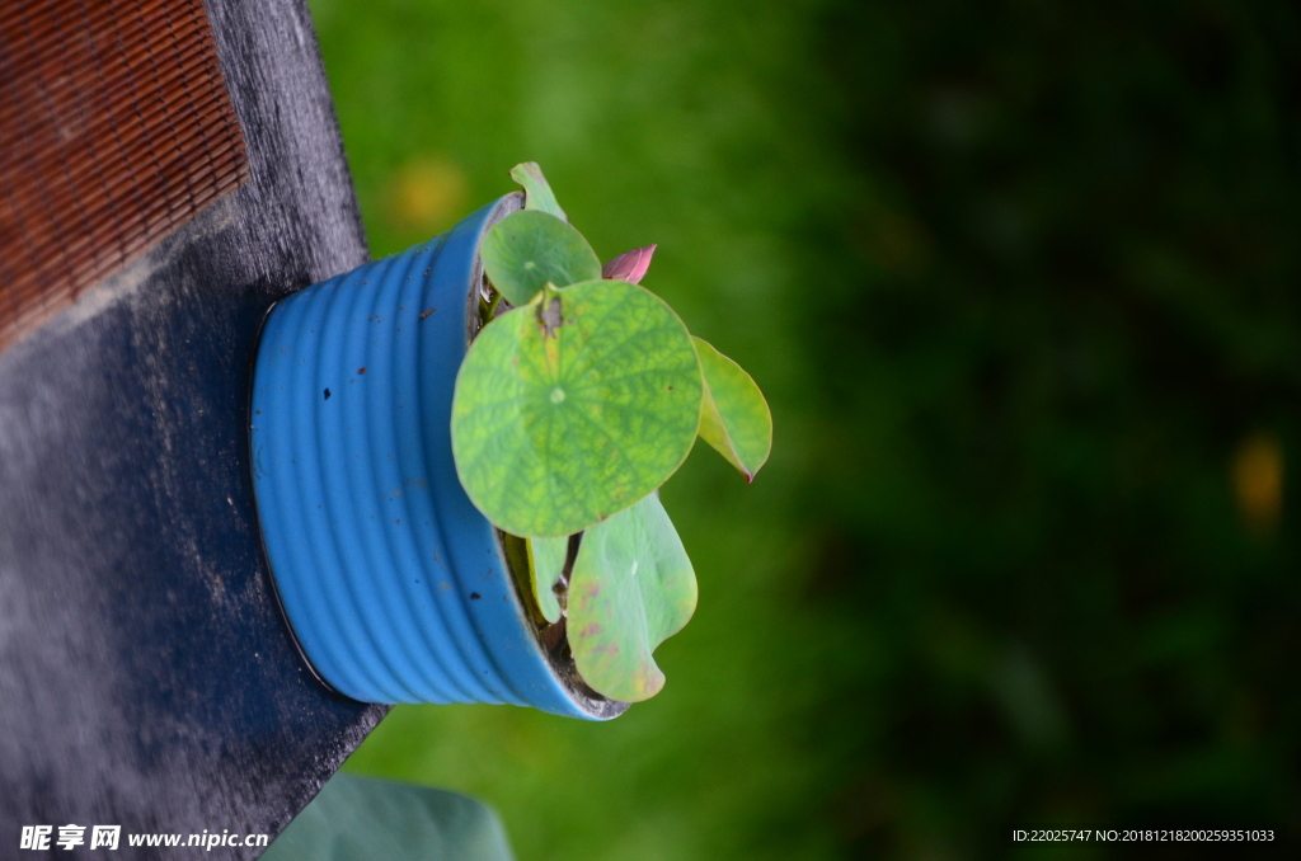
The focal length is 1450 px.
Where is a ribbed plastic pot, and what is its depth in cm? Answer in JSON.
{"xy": [391, 490], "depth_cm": 29.0}
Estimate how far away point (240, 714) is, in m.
0.293
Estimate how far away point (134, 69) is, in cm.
26.1
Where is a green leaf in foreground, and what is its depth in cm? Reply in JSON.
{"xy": [574, 408], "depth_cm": 28.2}
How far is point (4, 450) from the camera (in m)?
0.250
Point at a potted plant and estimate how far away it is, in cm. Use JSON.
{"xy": [489, 467], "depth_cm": 27.1}
